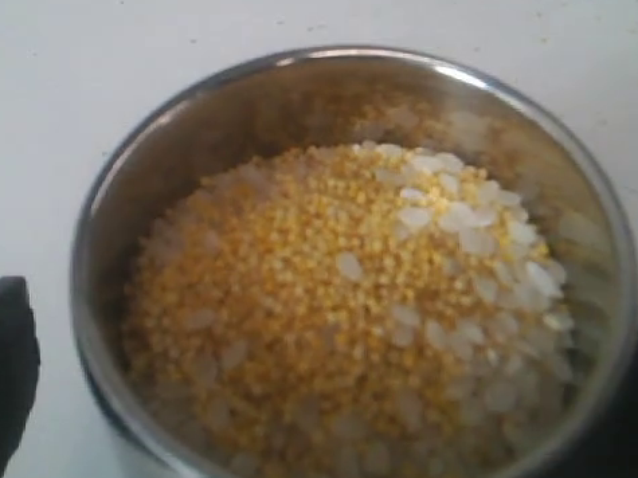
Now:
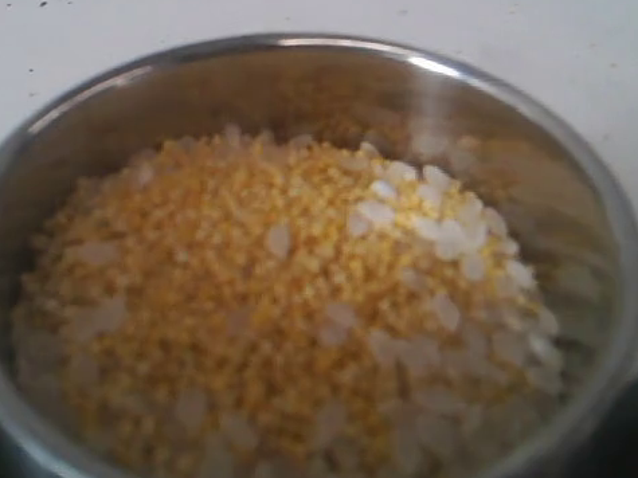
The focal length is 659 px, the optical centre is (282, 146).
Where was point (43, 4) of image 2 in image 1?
out of view
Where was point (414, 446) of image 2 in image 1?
on the gripper
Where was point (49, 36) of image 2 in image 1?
out of view
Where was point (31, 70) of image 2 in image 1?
out of view
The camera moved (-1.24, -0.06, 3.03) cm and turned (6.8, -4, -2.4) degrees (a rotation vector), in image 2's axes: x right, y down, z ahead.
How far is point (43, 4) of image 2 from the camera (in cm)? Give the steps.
Same point in image 1: out of view, so can't triangulate
Depth by eye ≈ 31.1 cm
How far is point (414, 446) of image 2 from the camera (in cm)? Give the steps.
Same point in image 1: it moves with the camera, so can't triangulate
Depth by eye ≈ 6.8 cm
